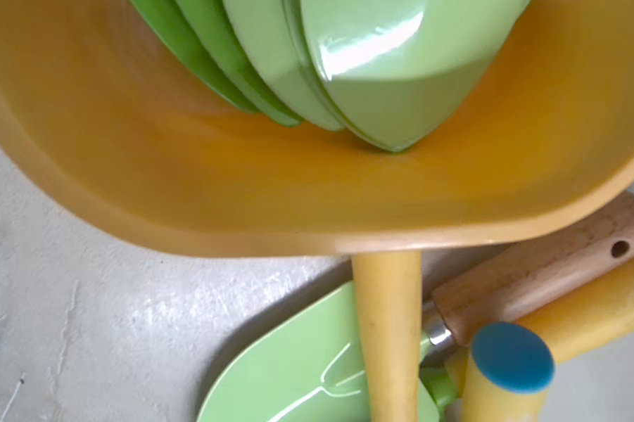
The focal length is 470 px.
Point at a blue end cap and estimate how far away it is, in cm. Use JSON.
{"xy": [511, 356], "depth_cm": 15.4}
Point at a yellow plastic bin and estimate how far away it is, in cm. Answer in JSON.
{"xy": [582, 139], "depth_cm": 12.5}
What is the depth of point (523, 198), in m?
0.12
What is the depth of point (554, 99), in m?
0.14
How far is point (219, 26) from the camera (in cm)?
12.3
